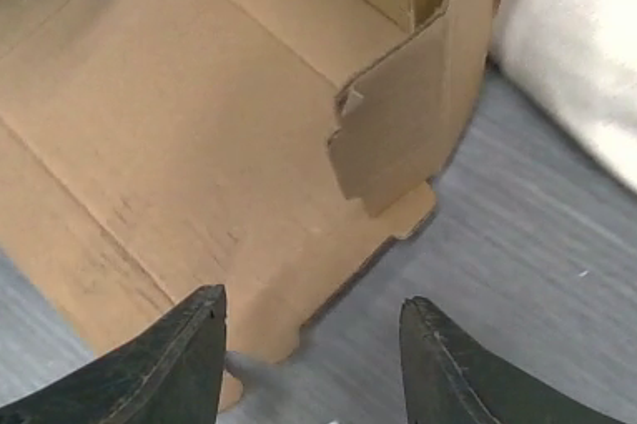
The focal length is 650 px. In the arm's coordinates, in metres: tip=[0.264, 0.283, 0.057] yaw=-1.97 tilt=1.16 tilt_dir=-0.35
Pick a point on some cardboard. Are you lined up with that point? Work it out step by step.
Cardboard: pixel (222, 93)
Spot straight below the gripper: (329, 331)
Error right in the image ≈ -0.031 m
Error up in the image ≈ 0.071 m
Image right, in the arm's axes = (cos(yaw), sin(yaw)) = (cos(-1.97), sin(-1.97)) = (-0.389, -0.921)
Image up, in the arm's axes = (-sin(yaw), cos(yaw)) = (0.921, -0.389)
Move = error right · image right + error up · image up = -0.031 · (-0.389, -0.921) + 0.071 · (0.921, -0.389) = (0.077, 0.001) m
Goal = tip + move = (0.264, 0.283) + (0.077, 0.001) = (0.341, 0.284) m
Length of the move = √(0.077² + 0.001²) = 0.077 m
Lined up (within 0.02 m)? 0.077 ≥ 0.02, so no
